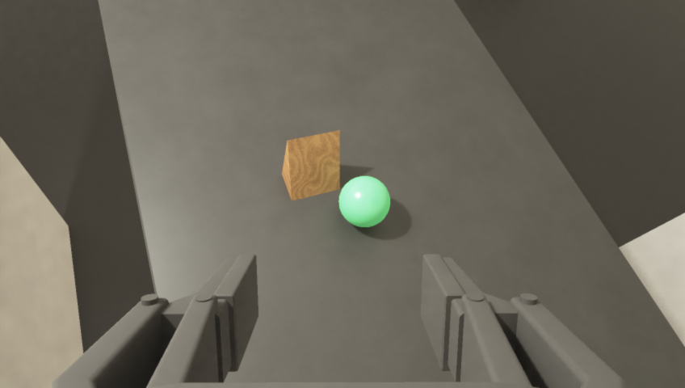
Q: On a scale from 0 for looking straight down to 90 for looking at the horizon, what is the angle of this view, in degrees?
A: About 32°
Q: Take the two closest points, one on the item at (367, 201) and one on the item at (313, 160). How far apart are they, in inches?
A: About 0.7 inches
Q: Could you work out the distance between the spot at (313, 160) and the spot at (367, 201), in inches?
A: About 3.1 inches
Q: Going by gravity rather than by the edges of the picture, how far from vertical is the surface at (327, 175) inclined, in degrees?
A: About 29°
